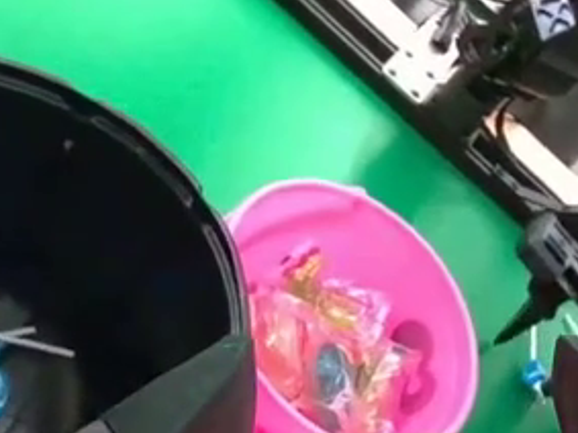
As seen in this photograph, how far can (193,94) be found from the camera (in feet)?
1.71

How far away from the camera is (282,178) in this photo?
51.8cm

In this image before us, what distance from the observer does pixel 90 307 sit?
1.080 ft

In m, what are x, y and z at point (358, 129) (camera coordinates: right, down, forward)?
(0.065, -0.078, 0.607)

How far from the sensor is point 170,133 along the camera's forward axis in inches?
19.15

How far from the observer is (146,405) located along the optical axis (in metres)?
0.08

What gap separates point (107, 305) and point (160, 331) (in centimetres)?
4.0

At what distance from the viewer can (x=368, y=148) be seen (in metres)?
0.60

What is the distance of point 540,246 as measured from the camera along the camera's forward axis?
1.465ft

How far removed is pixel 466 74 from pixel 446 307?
13.11 inches

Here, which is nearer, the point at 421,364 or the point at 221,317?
the point at 221,317

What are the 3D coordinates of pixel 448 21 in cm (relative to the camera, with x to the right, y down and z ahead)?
(19.1, -23.1, 78.5)

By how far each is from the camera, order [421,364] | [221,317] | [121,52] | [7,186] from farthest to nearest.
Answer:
1. [121,52]
2. [421,364]
3. [7,186]
4. [221,317]

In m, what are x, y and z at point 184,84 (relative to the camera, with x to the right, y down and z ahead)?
(-0.078, -0.100, 0.523)

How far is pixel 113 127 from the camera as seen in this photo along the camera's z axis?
279 millimetres

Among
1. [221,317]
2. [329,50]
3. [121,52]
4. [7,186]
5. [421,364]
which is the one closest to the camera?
[221,317]

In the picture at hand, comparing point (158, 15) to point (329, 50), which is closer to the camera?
point (158, 15)

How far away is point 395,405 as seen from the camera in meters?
0.34

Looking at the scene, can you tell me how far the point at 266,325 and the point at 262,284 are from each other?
31 mm

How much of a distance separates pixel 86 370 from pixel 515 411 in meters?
0.33

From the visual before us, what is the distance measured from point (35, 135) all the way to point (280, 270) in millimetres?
135

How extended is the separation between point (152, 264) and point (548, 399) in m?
0.38
